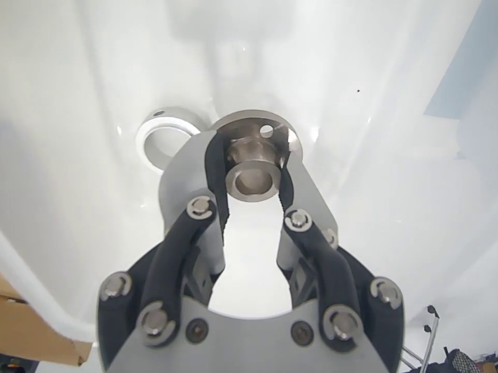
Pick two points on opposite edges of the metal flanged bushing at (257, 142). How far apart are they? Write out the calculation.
Real span ≈ 4.9 cm
Opposite edges: (250, 110), (271, 196)
Span in the image = √((271 − 250)² + (196 − 110)²) = 89 px
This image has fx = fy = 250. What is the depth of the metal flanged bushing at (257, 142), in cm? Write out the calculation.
Distance from the camera = focal length × real span ÷ span in the image = 250 × 4.9 ÷ 89 = 13.8 cm
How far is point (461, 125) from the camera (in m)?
0.17
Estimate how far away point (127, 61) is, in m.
0.14
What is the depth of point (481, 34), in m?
0.13
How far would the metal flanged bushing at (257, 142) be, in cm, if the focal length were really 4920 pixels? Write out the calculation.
Distance from the camera = focal length × real span ÷ span in the image = 4920 × 4.9 ÷ 89 = 270.9 cm
